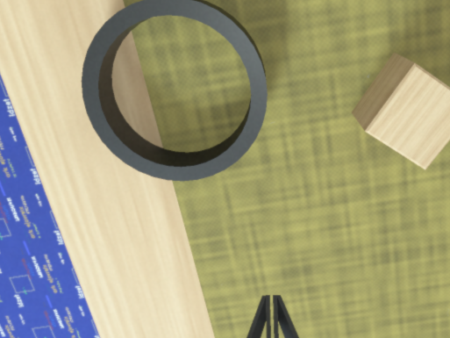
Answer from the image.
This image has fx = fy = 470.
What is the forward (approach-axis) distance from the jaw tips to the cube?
Roughly 8.0 centimetres.
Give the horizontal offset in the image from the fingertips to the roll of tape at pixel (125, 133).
Left by 7.7 centimetres.
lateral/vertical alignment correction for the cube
Right by 6.8 centimetres, up by 5.2 centimetres.
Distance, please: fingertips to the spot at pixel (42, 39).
Roughly 18.7 centimetres.
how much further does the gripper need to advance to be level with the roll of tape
Roughly 10.3 centimetres.
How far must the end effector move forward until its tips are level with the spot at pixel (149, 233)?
Roughly 11.8 centimetres.
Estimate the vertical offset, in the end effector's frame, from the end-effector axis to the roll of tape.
Up by 3.4 centimetres.
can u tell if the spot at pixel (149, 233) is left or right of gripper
Left.
